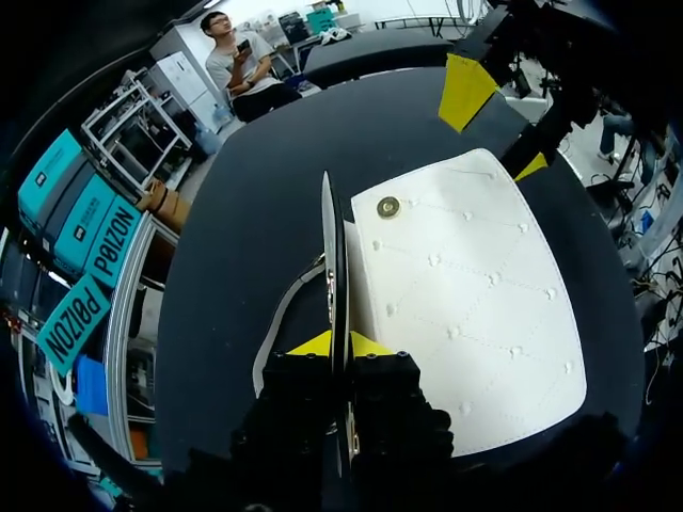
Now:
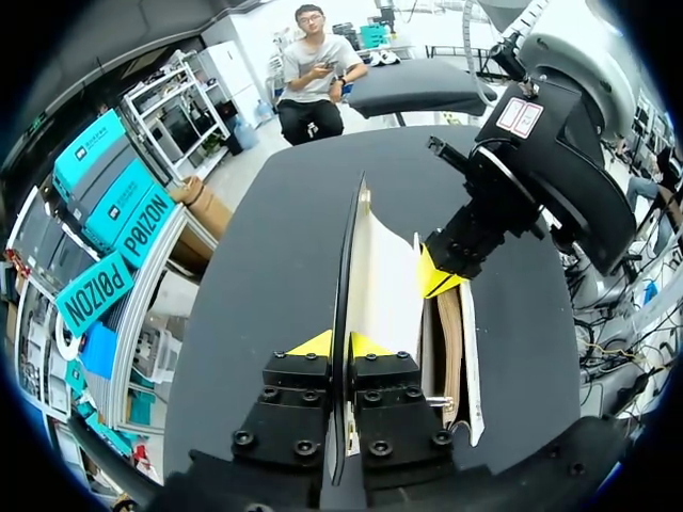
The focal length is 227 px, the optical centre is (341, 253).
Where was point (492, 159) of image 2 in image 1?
moved
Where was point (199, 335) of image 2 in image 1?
[169, 341]
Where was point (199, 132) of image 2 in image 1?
[160, 147]
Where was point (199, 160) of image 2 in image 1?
[165, 176]
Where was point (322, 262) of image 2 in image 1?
[298, 214]
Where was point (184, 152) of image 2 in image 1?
[148, 169]
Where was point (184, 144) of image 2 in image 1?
[147, 162]
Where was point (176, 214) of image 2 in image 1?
[143, 224]
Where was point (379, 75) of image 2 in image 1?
[332, 48]
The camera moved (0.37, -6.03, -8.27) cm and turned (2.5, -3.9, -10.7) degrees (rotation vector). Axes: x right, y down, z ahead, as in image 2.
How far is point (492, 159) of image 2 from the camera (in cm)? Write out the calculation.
In image 1: it moved, so can't triangulate
Depth ≈ 8.7 cm
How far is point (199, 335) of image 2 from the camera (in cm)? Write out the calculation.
In image 1: (169, 341)
Lens distortion: too large to triangulate
Depth ≈ 35.4 cm
